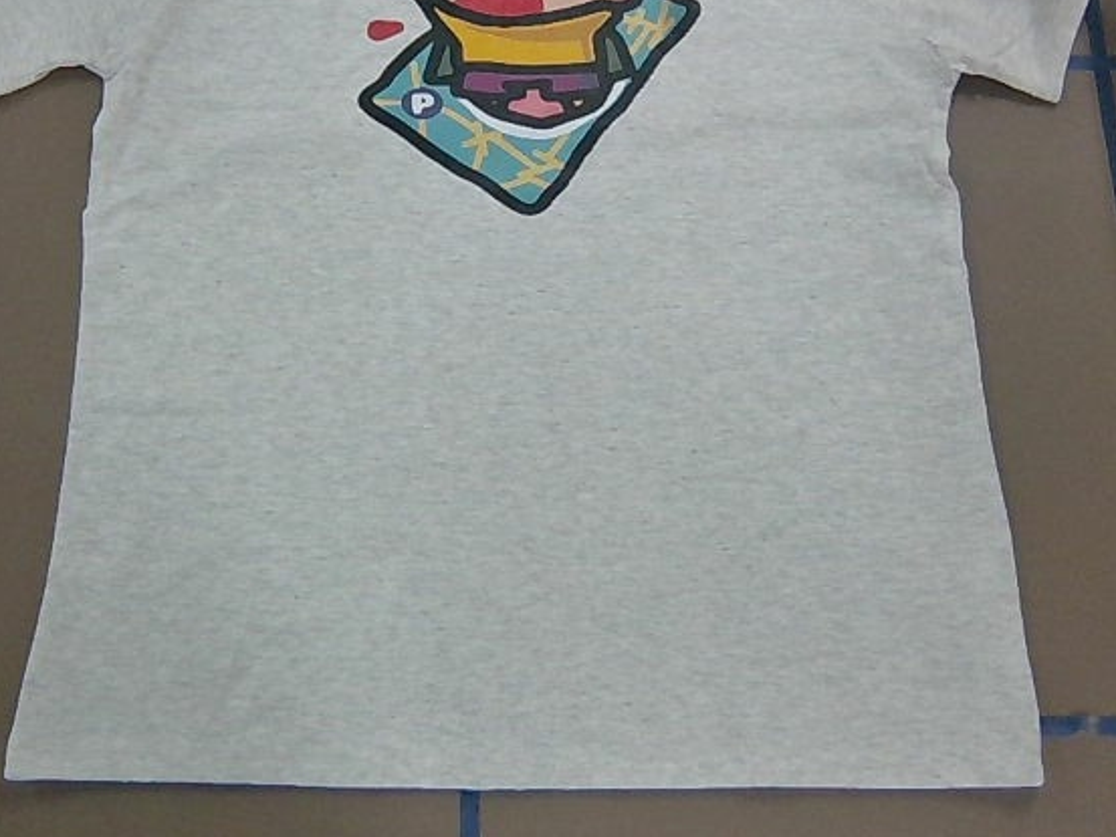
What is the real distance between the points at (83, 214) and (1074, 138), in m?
0.62
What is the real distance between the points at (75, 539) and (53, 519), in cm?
1.8
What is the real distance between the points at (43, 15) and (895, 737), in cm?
66.5
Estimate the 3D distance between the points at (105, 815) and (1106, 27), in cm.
76.2
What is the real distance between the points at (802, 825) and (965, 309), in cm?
30.5
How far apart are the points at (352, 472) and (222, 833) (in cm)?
19.8
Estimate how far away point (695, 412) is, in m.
0.82
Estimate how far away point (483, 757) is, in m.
0.75
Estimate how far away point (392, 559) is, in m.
0.79
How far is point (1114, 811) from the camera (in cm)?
74.4
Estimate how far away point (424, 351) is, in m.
0.83
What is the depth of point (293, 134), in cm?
86.9
